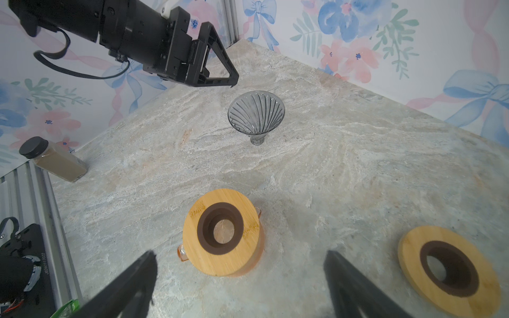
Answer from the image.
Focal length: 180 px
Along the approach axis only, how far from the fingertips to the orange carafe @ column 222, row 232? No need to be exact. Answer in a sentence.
Projected onto the approach axis, the distance from the fingertips to the orange carafe @ column 222, row 232 comes to 12 cm.
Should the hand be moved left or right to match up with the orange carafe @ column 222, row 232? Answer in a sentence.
To grasp the orange carafe @ column 222, row 232, the jaws have to slide left.
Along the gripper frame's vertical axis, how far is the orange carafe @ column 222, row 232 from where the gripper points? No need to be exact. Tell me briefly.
Move 11 cm down.
